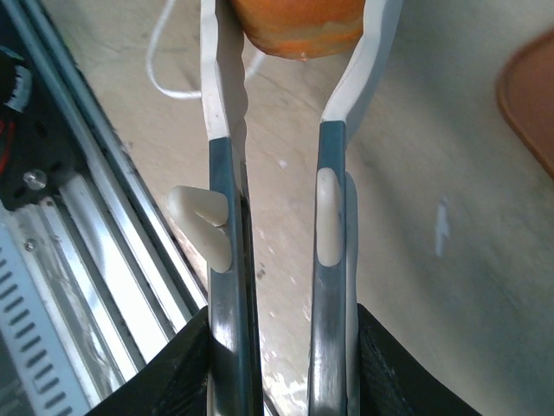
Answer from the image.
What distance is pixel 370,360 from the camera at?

around 6.8 cm

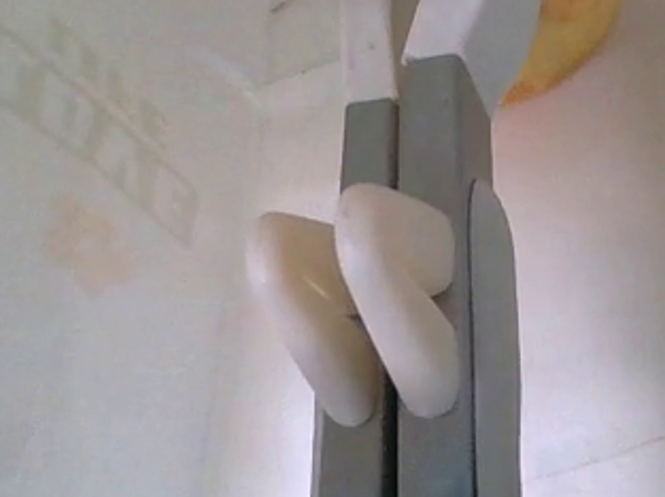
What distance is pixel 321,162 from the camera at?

around 29.4 cm

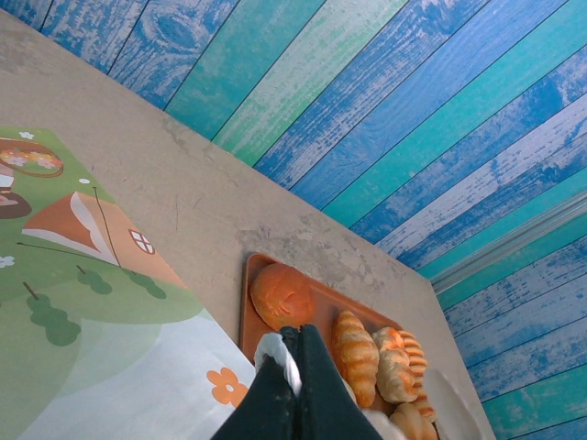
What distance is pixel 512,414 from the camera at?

around 75.5 cm

